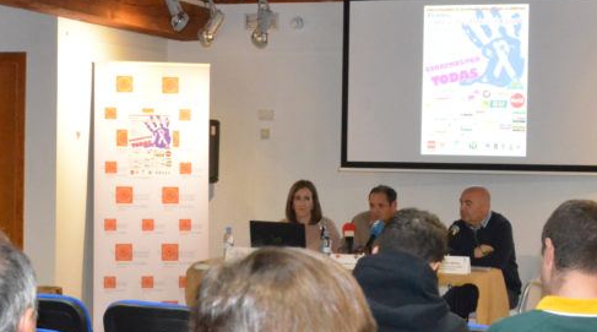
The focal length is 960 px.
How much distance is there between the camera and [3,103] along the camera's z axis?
25.8ft

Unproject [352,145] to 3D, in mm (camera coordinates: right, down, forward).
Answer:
(461, -177, 8191)

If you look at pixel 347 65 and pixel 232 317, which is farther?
pixel 347 65

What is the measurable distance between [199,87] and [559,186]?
3.09 m

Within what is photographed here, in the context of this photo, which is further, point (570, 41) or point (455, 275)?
point (570, 41)

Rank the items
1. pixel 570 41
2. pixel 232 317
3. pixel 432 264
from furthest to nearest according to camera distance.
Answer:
pixel 570 41 → pixel 432 264 → pixel 232 317

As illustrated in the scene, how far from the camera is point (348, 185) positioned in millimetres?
8469

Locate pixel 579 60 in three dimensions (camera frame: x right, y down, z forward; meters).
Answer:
(2.21, -0.83, 7.54)

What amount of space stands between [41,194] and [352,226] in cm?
259

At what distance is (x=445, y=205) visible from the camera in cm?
819

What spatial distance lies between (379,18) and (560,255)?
552 cm

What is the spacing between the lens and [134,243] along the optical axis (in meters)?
7.81

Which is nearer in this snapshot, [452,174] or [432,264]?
[432,264]

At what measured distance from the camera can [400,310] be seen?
2.75 m

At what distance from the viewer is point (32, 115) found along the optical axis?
7.73 meters

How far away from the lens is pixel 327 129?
339 inches

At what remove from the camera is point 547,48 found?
7612mm

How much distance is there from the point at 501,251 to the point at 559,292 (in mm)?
4138

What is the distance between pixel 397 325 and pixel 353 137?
216 inches

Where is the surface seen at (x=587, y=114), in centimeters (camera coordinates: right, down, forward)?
(228, -41, 754)

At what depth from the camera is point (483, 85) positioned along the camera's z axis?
7.78 m

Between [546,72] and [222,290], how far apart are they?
6.72 metres

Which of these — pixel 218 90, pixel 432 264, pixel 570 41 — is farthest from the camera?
pixel 218 90
